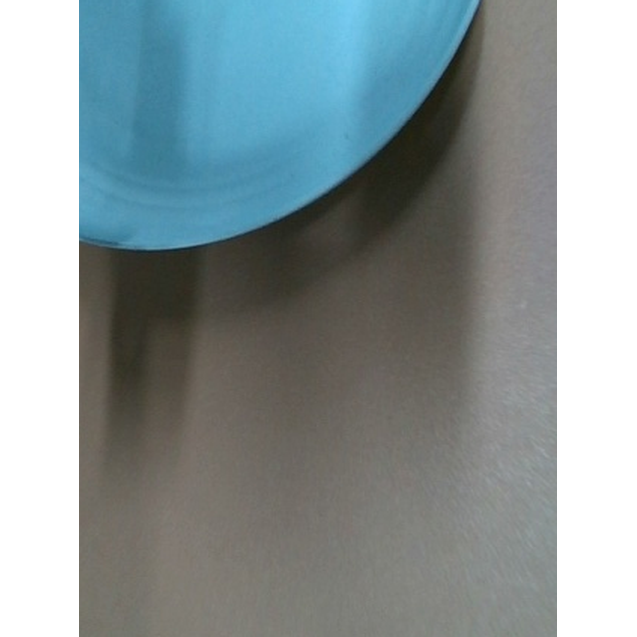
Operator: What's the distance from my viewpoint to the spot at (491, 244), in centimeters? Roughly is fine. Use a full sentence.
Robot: Along the camera's viewing axis, the spot at (491, 244) is 17 cm out.
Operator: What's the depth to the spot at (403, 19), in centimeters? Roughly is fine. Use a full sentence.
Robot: Looking through the camera, the spot at (403, 19) is about 18 cm away.
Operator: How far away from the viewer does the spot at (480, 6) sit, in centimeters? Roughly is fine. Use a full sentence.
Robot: The camera is separated from the spot at (480, 6) by 17 cm.
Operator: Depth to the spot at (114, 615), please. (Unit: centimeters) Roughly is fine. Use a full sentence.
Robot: The depth at the spot at (114, 615) is 20 cm.
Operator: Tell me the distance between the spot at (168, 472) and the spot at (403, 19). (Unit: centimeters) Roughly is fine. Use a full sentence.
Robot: The real-world distance between the spot at (168, 472) and the spot at (403, 19) is approximately 16 cm.
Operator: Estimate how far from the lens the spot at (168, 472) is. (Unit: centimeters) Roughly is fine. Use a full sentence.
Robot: Seen from the camera, the spot at (168, 472) lies at a depth of 19 cm.
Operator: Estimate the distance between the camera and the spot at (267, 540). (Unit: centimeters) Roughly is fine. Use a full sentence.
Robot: The camera sees the spot at (267, 540) at a depth of 18 cm.
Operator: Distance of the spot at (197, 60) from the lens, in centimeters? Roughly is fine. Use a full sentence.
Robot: The distance between the lens and the spot at (197, 60) is 19 cm.
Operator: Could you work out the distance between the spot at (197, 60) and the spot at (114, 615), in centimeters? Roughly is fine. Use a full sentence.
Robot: The distance from the spot at (197, 60) to the spot at (114, 615) is 19 cm.
